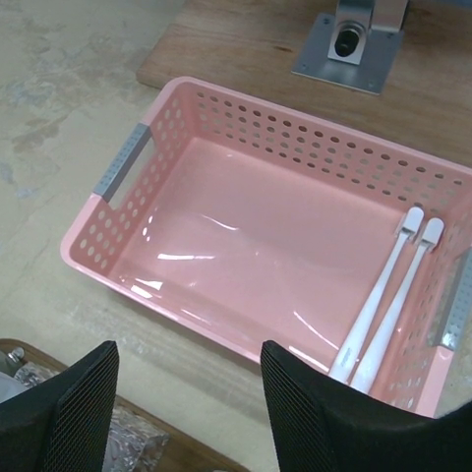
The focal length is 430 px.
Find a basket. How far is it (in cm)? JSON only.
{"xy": [239, 236], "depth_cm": 42.3}
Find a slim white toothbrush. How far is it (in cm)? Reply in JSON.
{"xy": [352, 346], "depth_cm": 36.4}
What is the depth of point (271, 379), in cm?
12.5
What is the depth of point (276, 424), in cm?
12.0
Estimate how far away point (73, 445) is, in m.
0.089
